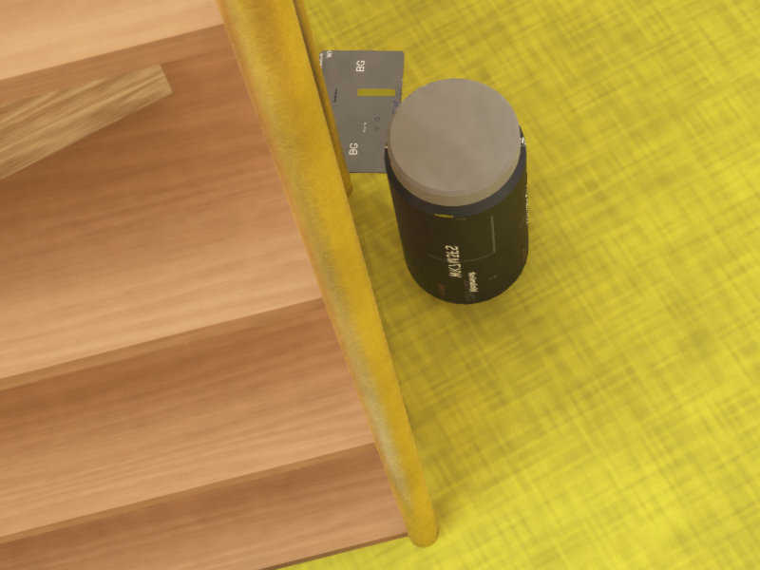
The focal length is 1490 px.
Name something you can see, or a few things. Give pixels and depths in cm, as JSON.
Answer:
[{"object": "jar", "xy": [459, 189], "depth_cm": 73.7}]

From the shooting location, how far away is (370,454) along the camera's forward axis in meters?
0.83

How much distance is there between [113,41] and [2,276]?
189mm

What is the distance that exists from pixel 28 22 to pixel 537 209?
1.847 feet

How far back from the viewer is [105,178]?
527mm

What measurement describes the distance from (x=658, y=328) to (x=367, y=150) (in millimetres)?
208

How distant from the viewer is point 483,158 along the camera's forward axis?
74.3cm

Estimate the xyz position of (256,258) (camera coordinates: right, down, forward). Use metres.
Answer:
(-0.042, -0.009, 0.509)

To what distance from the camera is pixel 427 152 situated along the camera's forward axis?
747 mm

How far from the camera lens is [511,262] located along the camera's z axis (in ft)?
2.74

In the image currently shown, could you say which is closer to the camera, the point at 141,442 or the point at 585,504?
the point at 141,442

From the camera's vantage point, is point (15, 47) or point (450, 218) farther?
point (450, 218)

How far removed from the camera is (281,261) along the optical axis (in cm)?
50.8

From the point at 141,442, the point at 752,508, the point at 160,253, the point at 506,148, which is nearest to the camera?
the point at 160,253

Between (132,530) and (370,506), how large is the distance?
0.435ft

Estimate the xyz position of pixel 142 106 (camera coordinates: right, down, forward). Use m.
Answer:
(-0.085, -0.064, 0.537)

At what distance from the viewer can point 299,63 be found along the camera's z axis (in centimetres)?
35.9

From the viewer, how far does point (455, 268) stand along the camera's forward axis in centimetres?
81.4
